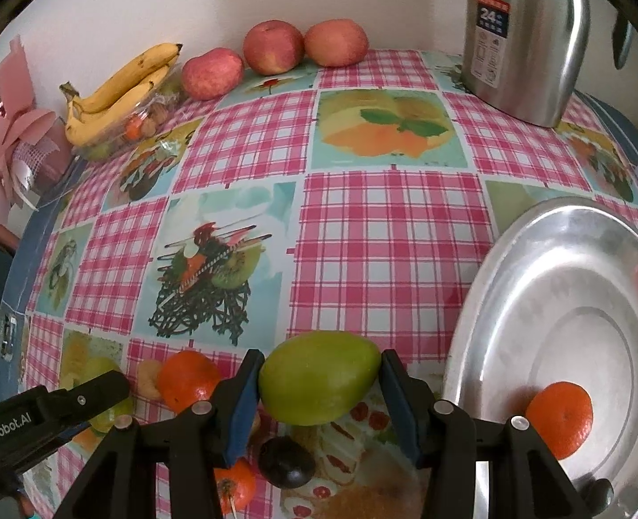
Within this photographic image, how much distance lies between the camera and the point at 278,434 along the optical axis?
117 mm

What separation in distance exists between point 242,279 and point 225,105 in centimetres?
22.9

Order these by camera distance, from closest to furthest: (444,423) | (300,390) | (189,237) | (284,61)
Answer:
(444,423) < (300,390) < (189,237) < (284,61)

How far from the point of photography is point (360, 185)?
0.572 ft

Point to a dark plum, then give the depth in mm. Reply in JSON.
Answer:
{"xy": [286, 467], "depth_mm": 91}

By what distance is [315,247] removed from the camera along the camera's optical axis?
6.29 inches

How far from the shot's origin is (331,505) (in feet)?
0.311

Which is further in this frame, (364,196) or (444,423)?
(364,196)

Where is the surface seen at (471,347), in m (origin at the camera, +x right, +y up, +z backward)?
(0.062, -0.034, -0.093)

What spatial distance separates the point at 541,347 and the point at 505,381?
32 millimetres

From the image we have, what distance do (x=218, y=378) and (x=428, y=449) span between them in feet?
0.338

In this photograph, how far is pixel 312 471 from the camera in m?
0.096

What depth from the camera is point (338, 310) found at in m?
0.141

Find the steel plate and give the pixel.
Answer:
[586, 265]

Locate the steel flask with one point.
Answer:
(520, 48)

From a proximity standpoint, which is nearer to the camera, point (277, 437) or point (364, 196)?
point (277, 437)

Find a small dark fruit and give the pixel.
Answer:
(600, 490)

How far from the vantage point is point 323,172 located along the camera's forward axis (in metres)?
0.185

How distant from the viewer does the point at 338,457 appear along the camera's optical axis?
107 mm

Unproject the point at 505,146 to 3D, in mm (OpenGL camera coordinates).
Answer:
(149, 96, -170)

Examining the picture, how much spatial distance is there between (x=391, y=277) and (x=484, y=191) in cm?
9.3
